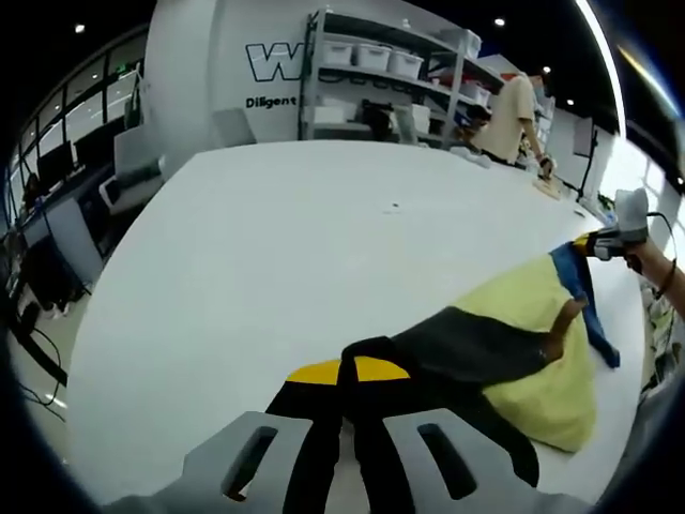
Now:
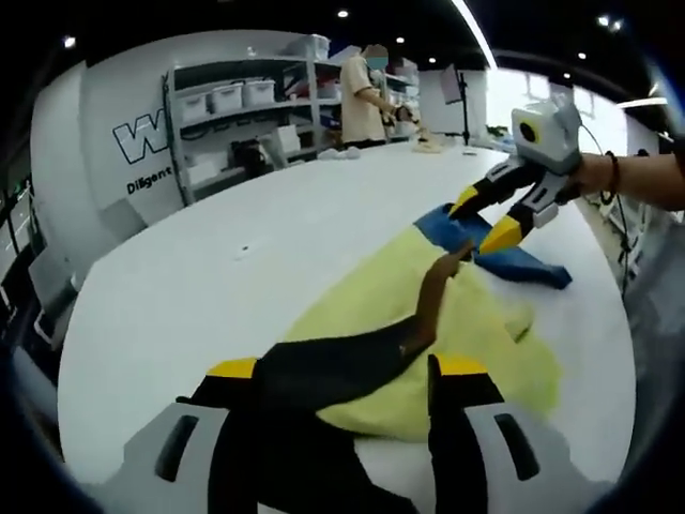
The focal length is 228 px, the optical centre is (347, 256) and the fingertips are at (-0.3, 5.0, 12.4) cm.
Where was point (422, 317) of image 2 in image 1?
[554, 335]
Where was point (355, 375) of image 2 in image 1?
[512, 359]
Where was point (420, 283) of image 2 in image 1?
[557, 311]
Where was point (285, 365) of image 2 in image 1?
[459, 328]
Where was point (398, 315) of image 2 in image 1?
[540, 327]
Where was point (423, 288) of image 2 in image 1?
[558, 316]
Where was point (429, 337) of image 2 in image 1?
[559, 354]
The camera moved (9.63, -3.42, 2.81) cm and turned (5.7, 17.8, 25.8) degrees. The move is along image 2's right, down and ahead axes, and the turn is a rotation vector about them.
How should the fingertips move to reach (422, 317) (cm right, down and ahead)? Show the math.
Match in image 1: (554, 335)
Lens distortion: too large to triangulate
Depth by eye ≈ 15.2 cm
Right of the camera ≈ 5.3 cm
Down from the camera ≈ 4.3 cm
From the fingertips = (right, down, depth) − fingertips = (5.3, 4.3, 15.2) − (-0.3, 5.0, 12.4) = (5.6, -0.7, 2.8) cm
If I closed now, would that point be between the fingertips? no
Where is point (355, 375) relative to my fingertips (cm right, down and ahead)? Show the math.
Match in image 1: (512, 359)
Lens distortion: too large to triangulate
Depth by eye ≈ 13.2 cm
Right of the camera ≈ 0.5 cm
Down from the camera ≈ 7.6 cm
From the fingertips = (right, down, depth) − fingertips = (0.5, 7.6, 13.2) − (-0.3, 5.0, 12.4) = (0.8, 2.6, 0.8) cm
If I closed now, would that point be between the fingertips? no
